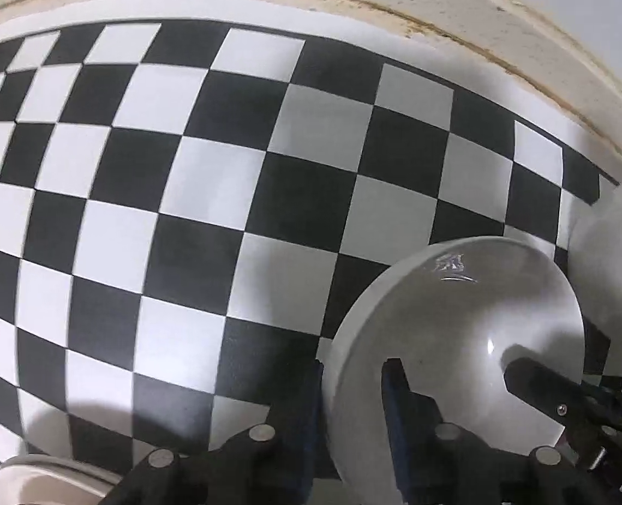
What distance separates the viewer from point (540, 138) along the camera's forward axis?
185 millimetres

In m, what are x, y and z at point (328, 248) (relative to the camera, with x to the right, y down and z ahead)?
(0.009, -0.002, 0.164)

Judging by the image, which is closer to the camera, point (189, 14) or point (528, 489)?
point (528, 489)

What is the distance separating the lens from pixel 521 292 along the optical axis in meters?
0.144

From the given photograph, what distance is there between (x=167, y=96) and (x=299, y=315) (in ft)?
0.449

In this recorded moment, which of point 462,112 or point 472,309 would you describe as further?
point 462,112

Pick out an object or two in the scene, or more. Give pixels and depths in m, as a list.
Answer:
- black-and-white checked cloth (184, 194): 0.156 m
- plain white bowl (463, 324): 0.155 m

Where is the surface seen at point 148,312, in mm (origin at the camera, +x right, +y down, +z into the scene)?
(-82, 28, 152)

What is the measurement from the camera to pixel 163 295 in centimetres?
15.3

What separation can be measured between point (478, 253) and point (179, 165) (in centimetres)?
15.0

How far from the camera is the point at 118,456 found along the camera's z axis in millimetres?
144

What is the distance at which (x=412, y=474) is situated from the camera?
0.063m

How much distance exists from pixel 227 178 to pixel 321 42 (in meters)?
0.096

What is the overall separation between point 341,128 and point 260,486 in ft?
0.525

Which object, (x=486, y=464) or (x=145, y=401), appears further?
(x=145, y=401)

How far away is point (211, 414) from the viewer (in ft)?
0.503

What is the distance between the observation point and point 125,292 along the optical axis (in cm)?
15.1

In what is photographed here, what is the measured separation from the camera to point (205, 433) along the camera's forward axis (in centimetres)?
15.2
